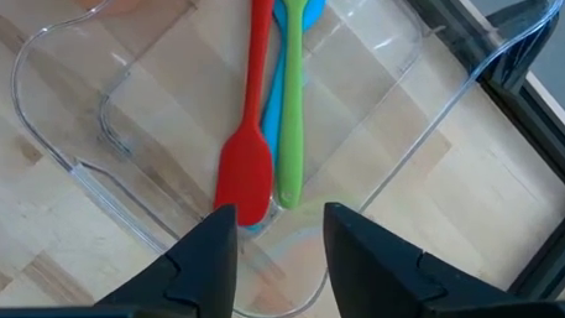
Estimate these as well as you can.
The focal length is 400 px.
How far from the camera would you say the red spatula at [250, 135] is?
=> 277 millimetres
What distance separates the green spoon at [292, 84] from the red spatula at [250, 135]?
=> 47 millimetres
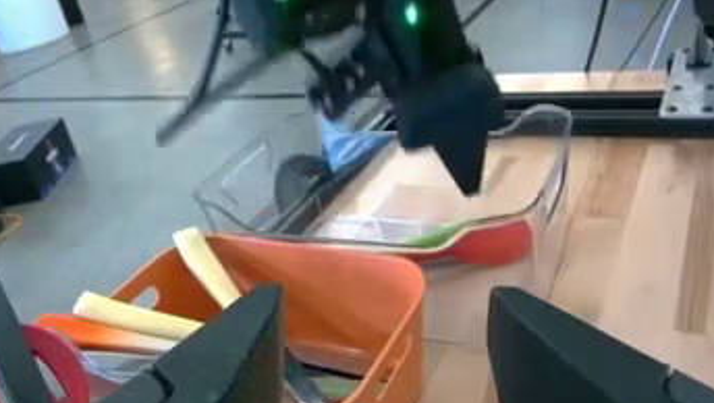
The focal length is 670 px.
How far from the camera would you say the orange bin at [353, 291] is?
=> 440 millimetres
What distance separates the surface at [7, 150] from the surface at [212, 397]?
=> 3378 millimetres
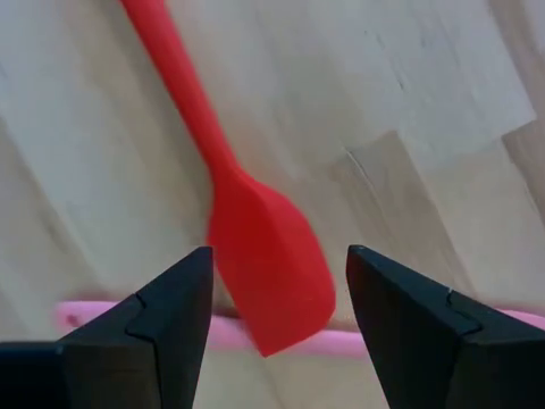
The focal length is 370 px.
How far from the camera would you say the pink spoon at [220, 330] is?
=> 152 millimetres
What distance separates the pink spoon at [220, 330] from the red spatula at [260, 256]?
=> 37 millimetres
